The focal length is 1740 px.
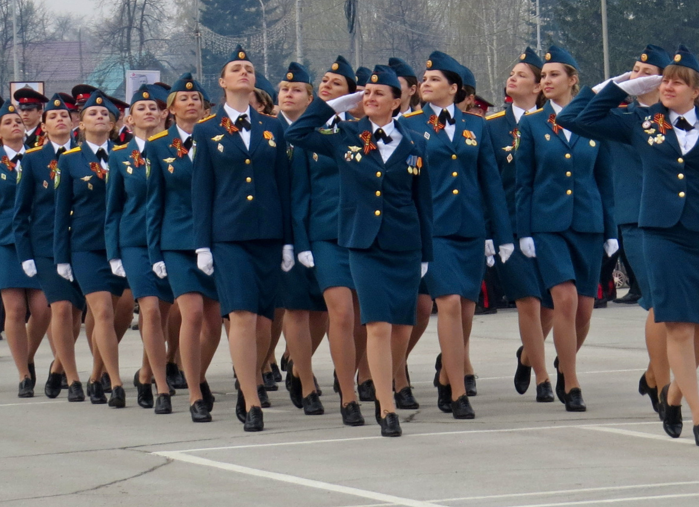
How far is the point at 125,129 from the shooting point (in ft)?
37.6

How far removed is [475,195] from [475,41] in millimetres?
67565

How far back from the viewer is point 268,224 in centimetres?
955

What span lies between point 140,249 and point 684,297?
351cm

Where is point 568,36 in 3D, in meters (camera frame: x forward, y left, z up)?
(64.58, -8.10, 8.02)

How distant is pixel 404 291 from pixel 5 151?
144 inches

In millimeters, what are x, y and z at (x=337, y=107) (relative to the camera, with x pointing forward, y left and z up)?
(9382, 67, 786)

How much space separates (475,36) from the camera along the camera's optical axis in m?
76.7

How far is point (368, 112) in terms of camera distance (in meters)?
9.29

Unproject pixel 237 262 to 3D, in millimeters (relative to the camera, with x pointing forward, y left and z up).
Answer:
(9502, 611, -51)

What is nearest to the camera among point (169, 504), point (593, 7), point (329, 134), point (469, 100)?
point (169, 504)

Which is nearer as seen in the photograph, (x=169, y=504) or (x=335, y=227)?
(x=169, y=504)

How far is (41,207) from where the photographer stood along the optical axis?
1118 centimetres

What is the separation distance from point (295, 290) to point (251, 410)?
2.57 feet

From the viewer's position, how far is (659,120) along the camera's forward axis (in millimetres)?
8550

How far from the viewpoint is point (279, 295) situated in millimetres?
9943

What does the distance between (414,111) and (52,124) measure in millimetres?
2526

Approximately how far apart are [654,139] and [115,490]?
310 centimetres

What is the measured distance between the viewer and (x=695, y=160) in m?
8.50

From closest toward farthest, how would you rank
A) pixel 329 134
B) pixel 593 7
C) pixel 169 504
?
pixel 169 504
pixel 329 134
pixel 593 7

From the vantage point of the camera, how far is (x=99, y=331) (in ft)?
35.3

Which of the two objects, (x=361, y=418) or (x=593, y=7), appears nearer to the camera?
(x=361, y=418)

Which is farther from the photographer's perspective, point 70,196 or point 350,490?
point 70,196
